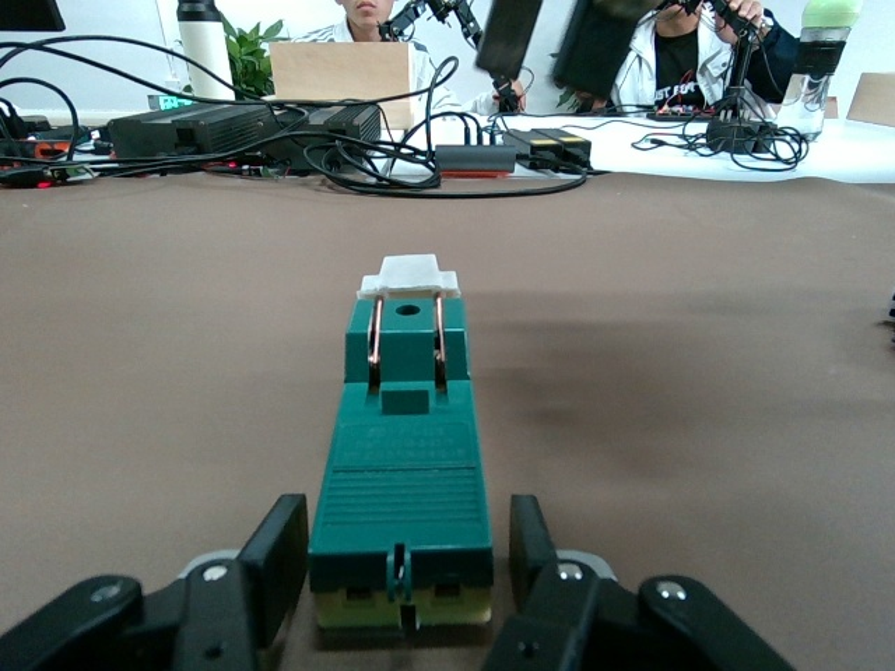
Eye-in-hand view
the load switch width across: 43 mm
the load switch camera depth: 145 mm
